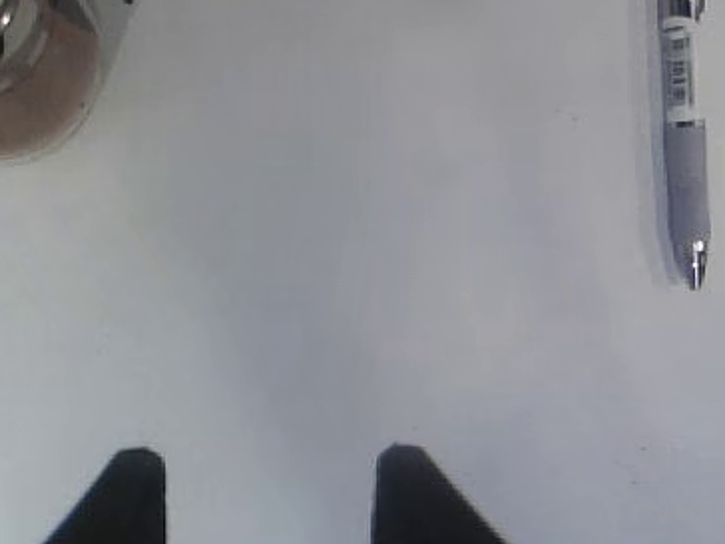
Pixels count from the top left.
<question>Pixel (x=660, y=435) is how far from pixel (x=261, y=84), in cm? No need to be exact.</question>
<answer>18</answer>
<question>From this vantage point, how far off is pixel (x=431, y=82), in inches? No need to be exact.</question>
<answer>13</answer>
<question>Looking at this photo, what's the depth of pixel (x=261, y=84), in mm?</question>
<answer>304</answer>
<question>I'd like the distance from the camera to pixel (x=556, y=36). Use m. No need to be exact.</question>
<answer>0.33</answer>
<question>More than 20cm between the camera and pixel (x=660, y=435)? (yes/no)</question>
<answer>Yes</answer>
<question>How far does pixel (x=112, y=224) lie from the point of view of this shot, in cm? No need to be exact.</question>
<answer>30</answer>
